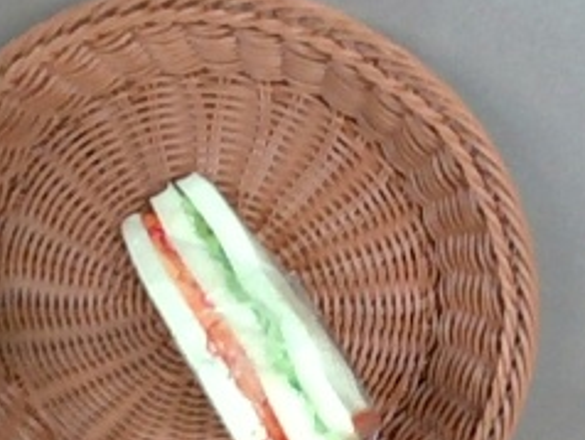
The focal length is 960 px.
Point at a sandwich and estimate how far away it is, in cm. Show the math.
Pixel: (288, 399)
Opposite edges: (194, 375), (309, 303)
Size in the image = sqrt((309 - 194)^2 + (375 - 303)^2) = 136 px
Real size: about 5.7 cm
Distance = focal length * real size / size in the image = 960 * 5.7 / 136 = 40.2 cm
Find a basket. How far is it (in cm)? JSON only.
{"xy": [47, 394], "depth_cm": 48.1}
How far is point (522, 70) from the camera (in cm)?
43.6
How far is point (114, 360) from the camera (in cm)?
47.1
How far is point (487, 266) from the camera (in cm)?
41.4
